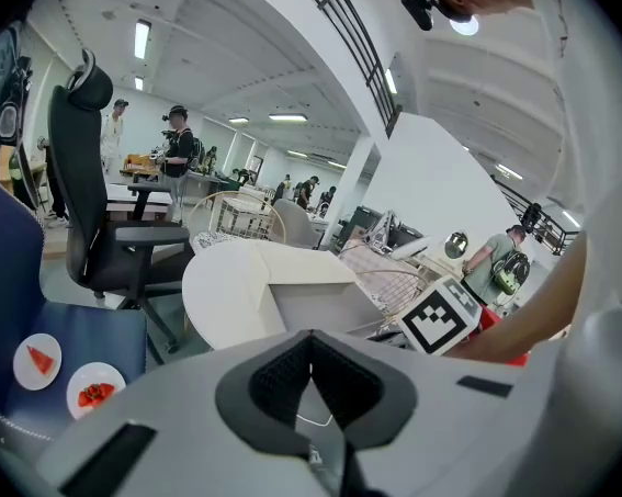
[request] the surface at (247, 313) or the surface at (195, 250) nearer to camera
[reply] The surface at (247, 313)
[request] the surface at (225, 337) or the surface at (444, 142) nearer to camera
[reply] The surface at (225, 337)
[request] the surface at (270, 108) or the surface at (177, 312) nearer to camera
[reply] The surface at (177, 312)
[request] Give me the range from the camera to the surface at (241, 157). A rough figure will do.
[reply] 5142 millimeters
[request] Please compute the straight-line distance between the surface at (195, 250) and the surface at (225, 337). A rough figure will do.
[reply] 580 millimeters
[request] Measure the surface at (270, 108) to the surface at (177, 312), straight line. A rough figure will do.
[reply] 4737 millimeters
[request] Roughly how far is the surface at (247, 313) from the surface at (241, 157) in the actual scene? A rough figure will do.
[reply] 6312 millimeters
